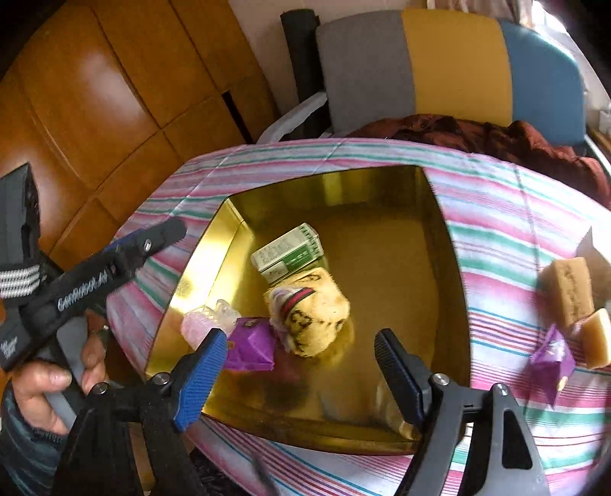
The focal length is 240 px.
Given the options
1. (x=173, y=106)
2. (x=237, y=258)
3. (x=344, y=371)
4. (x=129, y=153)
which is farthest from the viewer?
(x=173, y=106)

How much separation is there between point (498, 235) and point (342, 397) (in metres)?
0.245

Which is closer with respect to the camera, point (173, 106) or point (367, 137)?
point (367, 137)

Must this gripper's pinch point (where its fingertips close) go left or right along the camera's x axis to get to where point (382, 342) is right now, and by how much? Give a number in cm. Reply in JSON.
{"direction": "right", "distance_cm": 3.9}

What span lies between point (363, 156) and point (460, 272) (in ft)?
0.975

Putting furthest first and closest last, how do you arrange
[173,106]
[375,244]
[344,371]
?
[173,106] > [375,244] > [344,371]

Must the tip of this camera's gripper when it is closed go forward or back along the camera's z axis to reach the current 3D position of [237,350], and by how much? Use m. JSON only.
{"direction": "forward", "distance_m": 0.052}

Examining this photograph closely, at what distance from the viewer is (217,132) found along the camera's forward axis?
0.950 m

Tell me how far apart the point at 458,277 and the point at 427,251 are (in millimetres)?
81

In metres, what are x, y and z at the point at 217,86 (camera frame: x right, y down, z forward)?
(-0.407, -0.888, 0.849)

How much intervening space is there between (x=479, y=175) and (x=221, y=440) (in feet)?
1.549

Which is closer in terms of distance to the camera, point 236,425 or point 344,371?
point 236,425

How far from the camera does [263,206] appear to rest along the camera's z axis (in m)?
0.333

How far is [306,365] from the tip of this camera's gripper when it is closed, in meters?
0.088

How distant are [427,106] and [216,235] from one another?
84.4cm

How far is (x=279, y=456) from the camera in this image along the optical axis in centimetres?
14.9

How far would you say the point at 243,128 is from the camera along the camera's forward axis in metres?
1.073

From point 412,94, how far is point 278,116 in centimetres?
89.0

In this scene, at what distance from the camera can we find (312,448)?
109mm

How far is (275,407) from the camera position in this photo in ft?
0.600

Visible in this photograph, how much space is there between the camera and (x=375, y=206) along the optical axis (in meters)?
0.283

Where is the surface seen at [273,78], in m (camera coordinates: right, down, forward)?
(-0.161, -1.130, 1.066)

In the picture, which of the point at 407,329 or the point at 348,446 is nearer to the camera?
the point at 348,446

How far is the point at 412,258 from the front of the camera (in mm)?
224

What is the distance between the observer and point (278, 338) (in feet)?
0.663

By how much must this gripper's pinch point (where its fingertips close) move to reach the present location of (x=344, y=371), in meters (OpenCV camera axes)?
(0.037, 0.054, 0.056)

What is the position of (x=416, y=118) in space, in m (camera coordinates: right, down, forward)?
(0.307, -0.390, 0.470)
